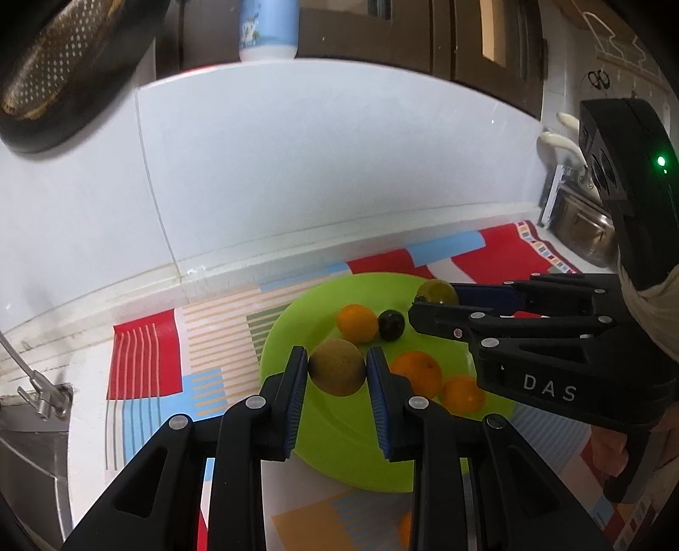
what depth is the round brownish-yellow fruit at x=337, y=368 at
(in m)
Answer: 0.105 m
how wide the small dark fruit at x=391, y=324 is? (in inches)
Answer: 1.0 in
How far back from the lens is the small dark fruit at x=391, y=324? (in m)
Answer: 0.222 m
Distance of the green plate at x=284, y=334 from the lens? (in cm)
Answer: 22.1 cm
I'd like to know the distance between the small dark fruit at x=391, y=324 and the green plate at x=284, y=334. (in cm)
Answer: 9.3 cm
